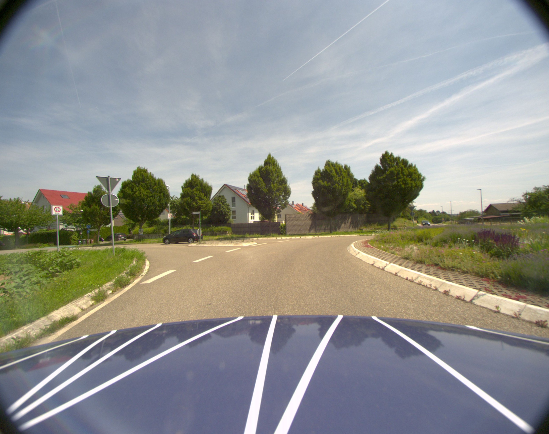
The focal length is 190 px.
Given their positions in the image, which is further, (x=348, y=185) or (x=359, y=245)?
(x=348, y=185)

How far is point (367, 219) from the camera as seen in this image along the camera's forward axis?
35.2 m

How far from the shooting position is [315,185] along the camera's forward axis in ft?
76.2

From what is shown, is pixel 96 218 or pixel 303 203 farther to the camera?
pixel 303 203

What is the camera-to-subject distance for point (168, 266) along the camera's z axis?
26.7ft

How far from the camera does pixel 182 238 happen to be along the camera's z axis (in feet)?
62.0

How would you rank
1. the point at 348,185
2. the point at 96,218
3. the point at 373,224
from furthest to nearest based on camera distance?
the point at 373,224, the point at 96,218, the point at 348,185

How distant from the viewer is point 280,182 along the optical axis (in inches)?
862

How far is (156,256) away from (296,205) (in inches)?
2118

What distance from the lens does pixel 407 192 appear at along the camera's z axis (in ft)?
78.5

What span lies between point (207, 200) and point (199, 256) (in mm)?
15185

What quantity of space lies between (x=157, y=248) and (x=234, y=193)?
2426 cm

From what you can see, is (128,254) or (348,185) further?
(348,185)

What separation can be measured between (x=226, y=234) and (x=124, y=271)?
23148 mm

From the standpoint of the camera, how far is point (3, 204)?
26.7m

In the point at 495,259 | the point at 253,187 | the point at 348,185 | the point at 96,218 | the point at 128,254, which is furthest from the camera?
the point at 96,218

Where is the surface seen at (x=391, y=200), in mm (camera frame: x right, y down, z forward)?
(14855, -2349, 24751)

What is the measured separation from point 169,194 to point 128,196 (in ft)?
15.4

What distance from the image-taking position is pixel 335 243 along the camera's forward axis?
1340cm

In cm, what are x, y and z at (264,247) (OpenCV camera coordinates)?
(-77, 192, 1293)

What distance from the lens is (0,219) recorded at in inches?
1054

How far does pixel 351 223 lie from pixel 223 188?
25939 mm

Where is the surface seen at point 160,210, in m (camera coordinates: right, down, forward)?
(-15.46, -1.18, 25.89)
